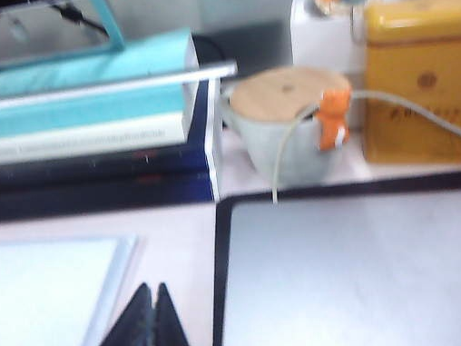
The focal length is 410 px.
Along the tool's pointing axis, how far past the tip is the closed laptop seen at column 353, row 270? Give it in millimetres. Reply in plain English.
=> That'd be 108 mm.
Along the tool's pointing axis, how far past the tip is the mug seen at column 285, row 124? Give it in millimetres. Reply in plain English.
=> That'd be 216 mm.
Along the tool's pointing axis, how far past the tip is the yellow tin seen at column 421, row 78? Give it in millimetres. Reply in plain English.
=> That'd be 242 mm.
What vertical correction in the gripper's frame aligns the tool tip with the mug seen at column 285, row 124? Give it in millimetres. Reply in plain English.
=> The up/down move of the end effector in its own frame that lines it up with the mug seen at column 285, row 124 is 85 mm down.
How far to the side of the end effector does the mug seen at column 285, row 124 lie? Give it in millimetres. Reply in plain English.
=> Roughly 75 mm right for the mug seen at column 285, row 124.
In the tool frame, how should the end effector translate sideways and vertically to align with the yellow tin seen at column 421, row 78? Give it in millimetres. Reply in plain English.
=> The sideways and vertical offset from the gripper's axis to the yellow tin seen at column 421, row 78 is 183 mm right and 57 mm down.
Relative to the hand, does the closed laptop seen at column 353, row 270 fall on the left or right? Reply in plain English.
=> Right, judging by the image.
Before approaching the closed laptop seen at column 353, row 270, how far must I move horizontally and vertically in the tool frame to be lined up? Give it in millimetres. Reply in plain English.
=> To line the gripper up with the closed laptop seen at column 353, row 270 in its own frame, it should move 102 mm right and 121 mm down.
